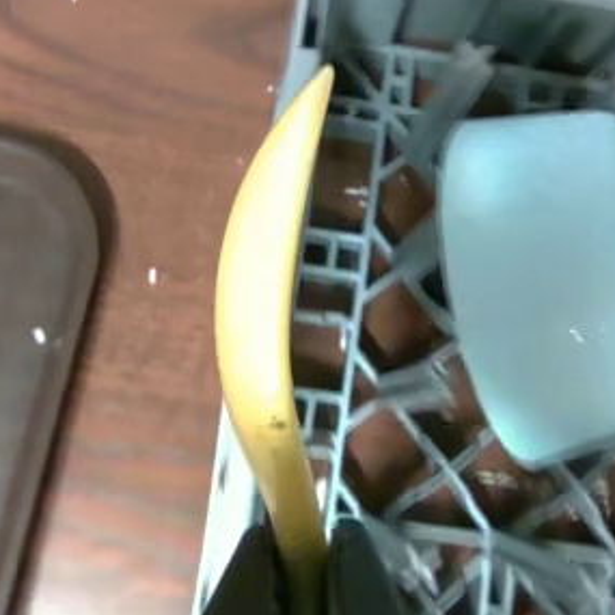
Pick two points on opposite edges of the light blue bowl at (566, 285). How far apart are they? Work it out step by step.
True span: about 10.2 cm
Edge pixels: (530, 114), (592, 449)
Apparent span = sqrt((592 - 530)^2 + (449 - 114)^2) = 341 px
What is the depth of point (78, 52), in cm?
31.4
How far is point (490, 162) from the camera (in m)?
0.200
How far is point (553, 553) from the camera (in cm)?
27.9
